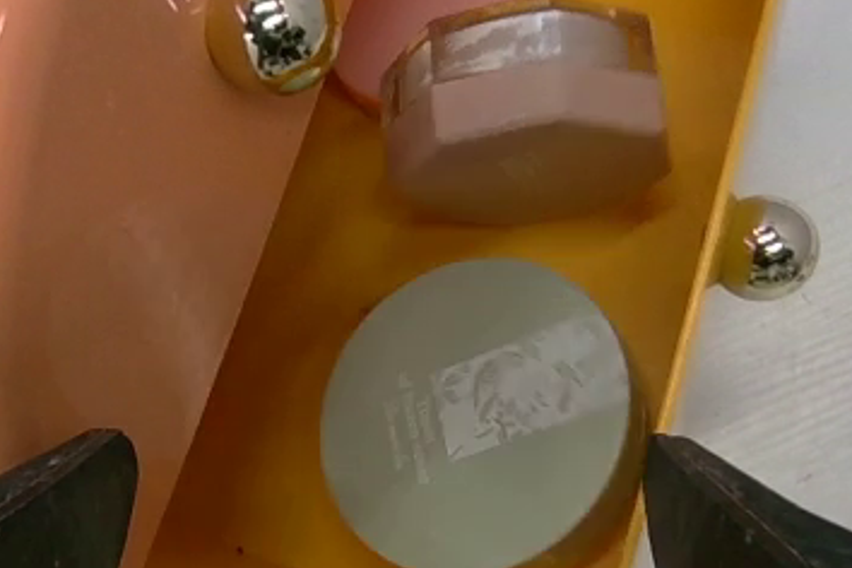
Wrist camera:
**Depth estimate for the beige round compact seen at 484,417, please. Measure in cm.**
Roughly 21 centimeters.

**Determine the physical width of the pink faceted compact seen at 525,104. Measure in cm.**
Close to 6 centimeters.

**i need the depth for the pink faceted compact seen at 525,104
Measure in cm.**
20 centimeters, roughly.

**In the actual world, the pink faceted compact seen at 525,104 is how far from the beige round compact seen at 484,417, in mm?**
The distance is about 67 millimeters.

